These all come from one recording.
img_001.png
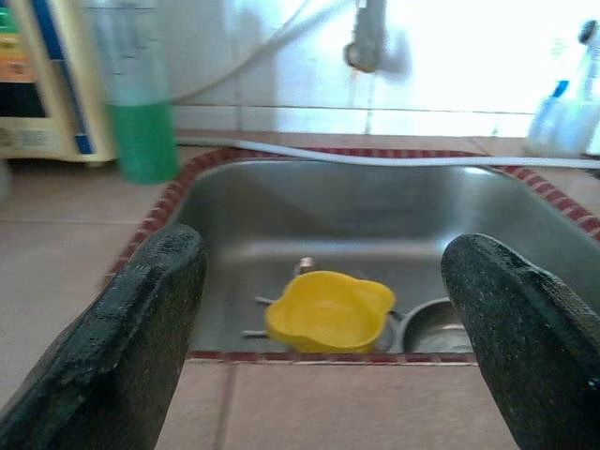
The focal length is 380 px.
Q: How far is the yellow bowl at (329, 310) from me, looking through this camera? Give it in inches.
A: 15.7 inches
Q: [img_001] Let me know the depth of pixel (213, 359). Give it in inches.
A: 8.2 inches
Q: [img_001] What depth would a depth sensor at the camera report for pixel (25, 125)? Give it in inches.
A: 14.2 inches
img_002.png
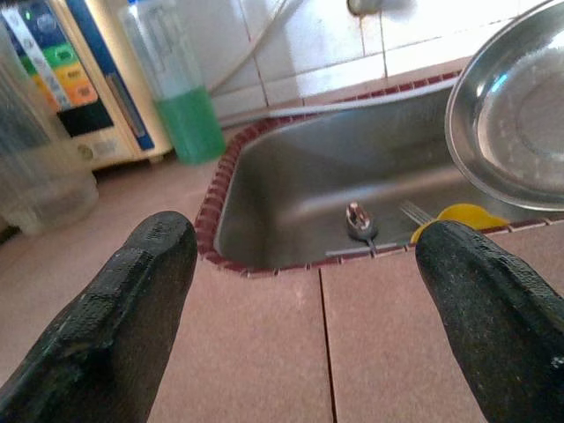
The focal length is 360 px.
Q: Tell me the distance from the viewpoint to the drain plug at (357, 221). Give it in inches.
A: 19.2 inches
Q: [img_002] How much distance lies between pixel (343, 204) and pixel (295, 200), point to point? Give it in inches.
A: 2.8 inches
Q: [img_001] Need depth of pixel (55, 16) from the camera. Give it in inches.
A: 12.5 inches
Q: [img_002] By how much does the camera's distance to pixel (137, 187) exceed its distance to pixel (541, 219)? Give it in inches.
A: 7.7 inches
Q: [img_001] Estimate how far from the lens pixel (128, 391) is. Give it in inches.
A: 2.4 inches
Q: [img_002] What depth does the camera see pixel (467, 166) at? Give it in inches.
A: 11.5 inches
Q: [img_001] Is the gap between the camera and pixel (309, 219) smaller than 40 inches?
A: yep
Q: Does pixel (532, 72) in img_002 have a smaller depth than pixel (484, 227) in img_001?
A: yep
